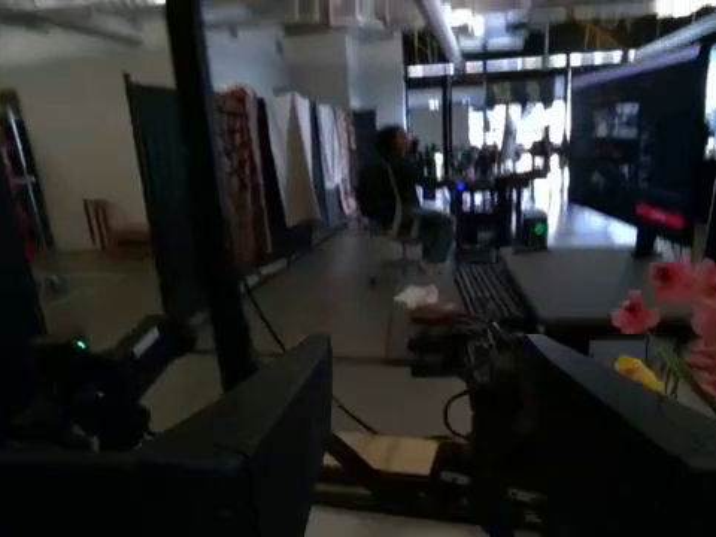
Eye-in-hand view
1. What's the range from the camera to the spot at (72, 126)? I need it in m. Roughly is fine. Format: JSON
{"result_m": 4.58}
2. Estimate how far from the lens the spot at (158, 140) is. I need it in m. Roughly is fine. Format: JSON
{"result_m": 3.26}
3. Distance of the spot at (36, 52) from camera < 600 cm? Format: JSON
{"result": true}
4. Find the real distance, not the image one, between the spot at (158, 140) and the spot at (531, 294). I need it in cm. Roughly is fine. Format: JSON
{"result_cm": 290}
